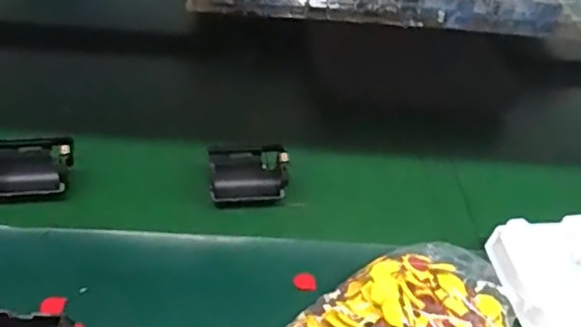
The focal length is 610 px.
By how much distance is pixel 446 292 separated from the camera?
458 millimetres

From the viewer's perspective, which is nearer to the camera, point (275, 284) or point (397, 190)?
point (275, 284)

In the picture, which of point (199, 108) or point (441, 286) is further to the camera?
point (199, 108)

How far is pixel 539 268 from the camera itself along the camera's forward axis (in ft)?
1.648

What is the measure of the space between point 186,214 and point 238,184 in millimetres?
55

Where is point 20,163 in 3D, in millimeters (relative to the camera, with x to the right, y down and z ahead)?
(-242, 0, 540)

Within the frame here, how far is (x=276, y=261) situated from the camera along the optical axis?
1.583 feet

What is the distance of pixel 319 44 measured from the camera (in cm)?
69.1

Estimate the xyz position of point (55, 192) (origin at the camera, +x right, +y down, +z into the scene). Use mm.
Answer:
(-205, 25, 528)

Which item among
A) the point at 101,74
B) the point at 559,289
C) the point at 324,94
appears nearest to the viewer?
the point at 559,289

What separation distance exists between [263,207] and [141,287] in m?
0.135

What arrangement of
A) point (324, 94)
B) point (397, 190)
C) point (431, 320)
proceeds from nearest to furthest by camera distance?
point (431, 320)
point (397, 190)
point (324, 94)

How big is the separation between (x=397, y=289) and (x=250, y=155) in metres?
0.194

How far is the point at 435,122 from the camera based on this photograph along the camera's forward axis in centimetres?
70.3

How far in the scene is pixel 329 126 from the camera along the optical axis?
662mm

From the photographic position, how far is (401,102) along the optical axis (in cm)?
66.3

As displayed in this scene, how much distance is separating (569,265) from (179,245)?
315 millimetres

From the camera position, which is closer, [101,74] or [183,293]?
[183,293]

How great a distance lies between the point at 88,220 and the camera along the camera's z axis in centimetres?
52.8

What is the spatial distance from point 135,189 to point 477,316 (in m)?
0.306

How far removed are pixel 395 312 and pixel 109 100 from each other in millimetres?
497

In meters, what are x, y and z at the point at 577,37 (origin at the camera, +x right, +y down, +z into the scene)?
(0.365, -0.160, 0.780)

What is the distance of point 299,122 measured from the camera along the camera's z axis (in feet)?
2.166
